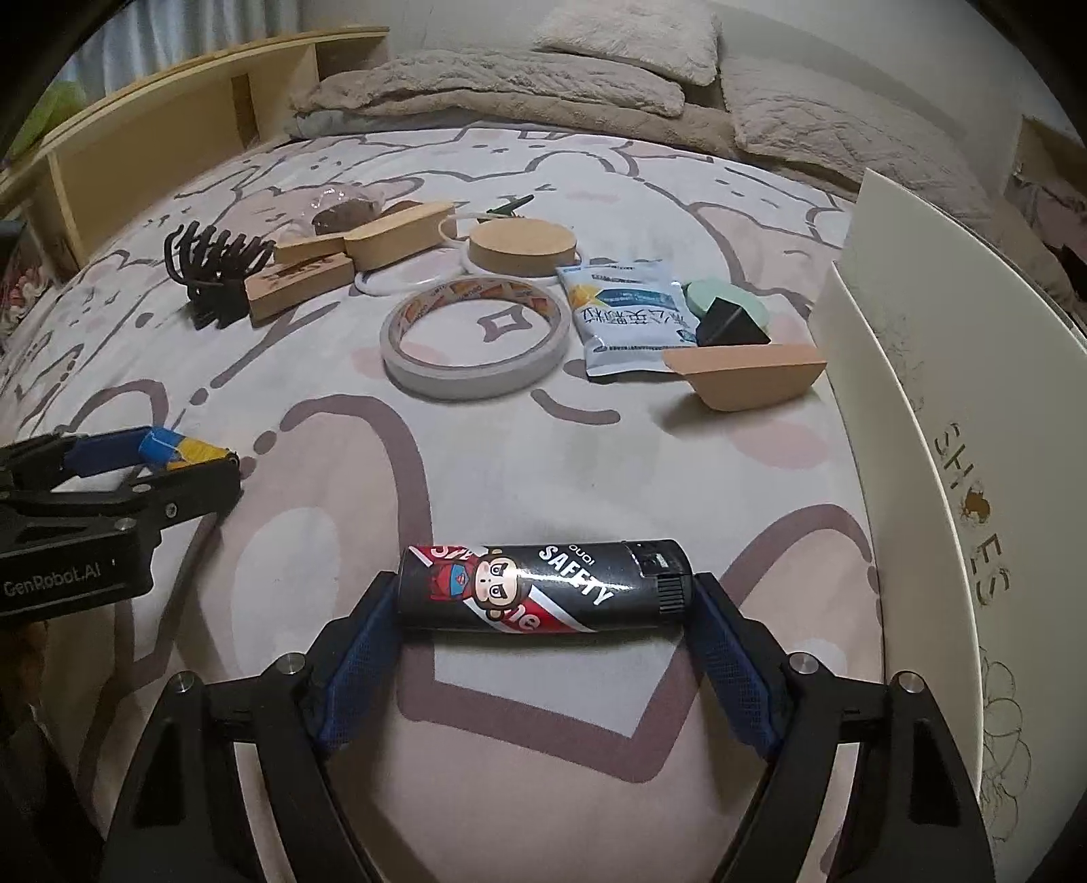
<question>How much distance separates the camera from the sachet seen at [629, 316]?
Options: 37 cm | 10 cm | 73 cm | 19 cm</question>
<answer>19 cm</answer>
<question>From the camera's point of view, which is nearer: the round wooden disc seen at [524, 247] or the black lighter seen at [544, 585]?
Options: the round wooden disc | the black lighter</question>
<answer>the black lighter</answer>
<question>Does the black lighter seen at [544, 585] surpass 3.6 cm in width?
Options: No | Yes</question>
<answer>No</answer>
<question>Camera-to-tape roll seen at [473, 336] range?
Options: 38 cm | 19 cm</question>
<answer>19 cm</answer>
